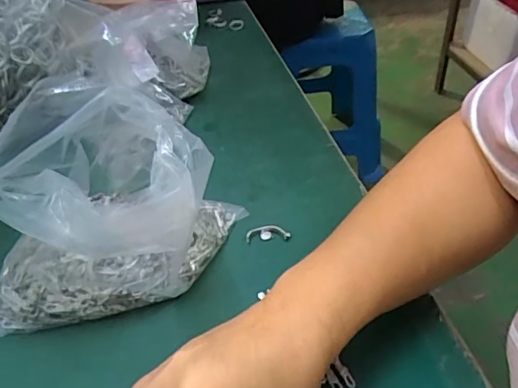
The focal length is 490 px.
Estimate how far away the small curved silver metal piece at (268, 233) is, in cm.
39.8
